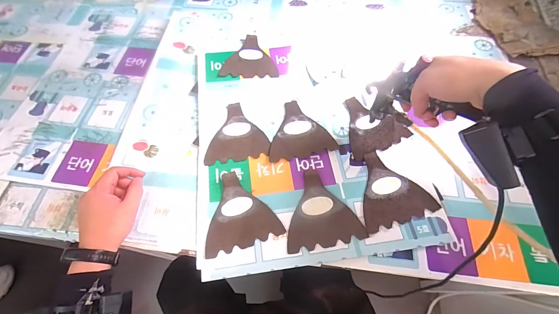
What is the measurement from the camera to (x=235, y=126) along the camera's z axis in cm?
48.5

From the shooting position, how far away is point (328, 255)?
0.39m

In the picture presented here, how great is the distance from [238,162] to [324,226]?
179 mm

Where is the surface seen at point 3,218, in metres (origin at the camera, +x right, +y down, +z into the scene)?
(-0.475, 0.106, 0.450)

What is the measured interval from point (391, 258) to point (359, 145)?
18.9cm

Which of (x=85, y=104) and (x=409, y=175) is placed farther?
(x=85, y=104)

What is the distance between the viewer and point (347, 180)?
1.440ft

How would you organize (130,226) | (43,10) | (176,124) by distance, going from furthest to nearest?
1. (43,10)
2. (176,124)
3. (130,226)

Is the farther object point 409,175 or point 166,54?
point 166,54

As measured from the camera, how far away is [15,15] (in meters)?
0.64

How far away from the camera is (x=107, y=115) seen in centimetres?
51.7

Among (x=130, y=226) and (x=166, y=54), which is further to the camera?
(x=166, y=54)

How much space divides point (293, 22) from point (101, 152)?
0.49 m

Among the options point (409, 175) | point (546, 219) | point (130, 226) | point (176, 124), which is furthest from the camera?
point (176, 124)

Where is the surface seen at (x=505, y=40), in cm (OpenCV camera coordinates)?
(47.3, -24.5, 54.8)

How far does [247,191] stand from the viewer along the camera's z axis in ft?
1.42

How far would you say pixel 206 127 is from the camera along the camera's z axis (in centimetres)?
49.0

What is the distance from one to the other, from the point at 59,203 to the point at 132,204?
0.16m

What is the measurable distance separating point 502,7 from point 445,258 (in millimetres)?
593

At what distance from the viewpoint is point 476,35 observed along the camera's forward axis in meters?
0.57

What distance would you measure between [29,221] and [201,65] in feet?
1.35

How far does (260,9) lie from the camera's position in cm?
64.6

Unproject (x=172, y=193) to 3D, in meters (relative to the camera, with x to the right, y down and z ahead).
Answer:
(-0.182, 0.062, 0.446)
